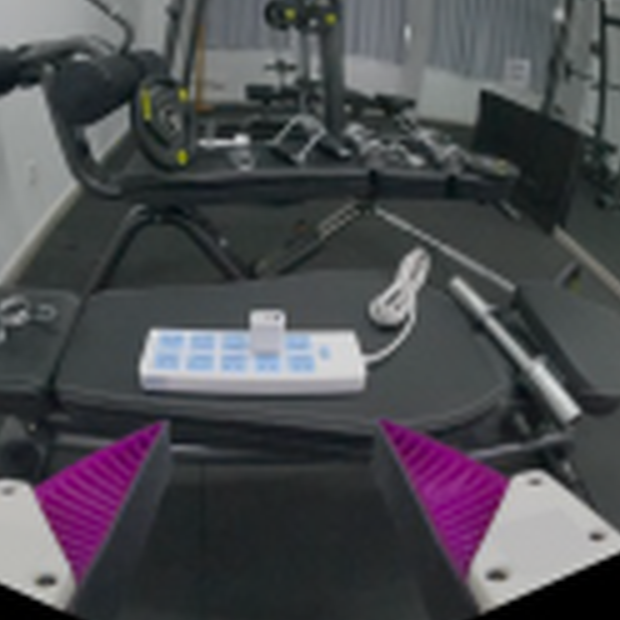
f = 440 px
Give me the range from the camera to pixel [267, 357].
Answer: 589 mm
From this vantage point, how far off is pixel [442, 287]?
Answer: 1821 mm
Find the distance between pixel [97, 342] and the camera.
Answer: 611 mm
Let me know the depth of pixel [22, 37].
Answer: 1217 mm
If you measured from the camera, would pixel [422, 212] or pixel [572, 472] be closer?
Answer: Pixel [572, 472]
